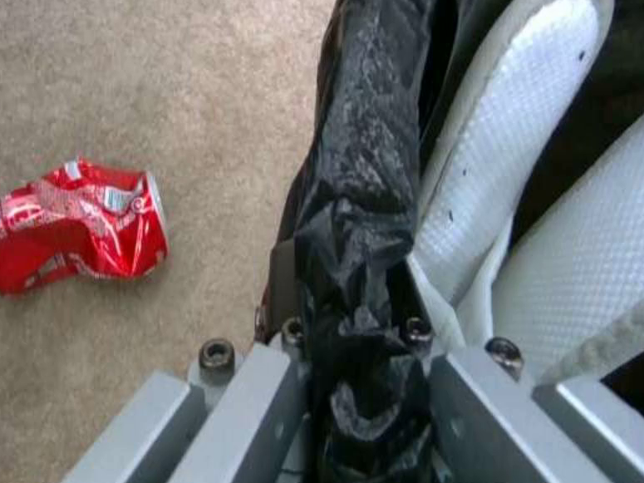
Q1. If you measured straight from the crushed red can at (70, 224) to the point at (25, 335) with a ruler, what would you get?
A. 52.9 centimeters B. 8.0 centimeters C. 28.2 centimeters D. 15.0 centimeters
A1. B. 8.0 centimeters

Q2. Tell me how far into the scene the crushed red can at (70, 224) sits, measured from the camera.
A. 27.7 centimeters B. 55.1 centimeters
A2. A. 27.7 centimeters

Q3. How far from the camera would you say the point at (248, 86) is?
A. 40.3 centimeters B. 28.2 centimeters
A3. A. 40.3 centimeters

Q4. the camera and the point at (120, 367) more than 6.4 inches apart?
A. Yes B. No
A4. A. Yes

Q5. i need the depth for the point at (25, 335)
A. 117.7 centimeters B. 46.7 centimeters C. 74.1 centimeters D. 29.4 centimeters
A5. D. 29.4 centimeters

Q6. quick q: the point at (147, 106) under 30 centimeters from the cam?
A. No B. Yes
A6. A. No

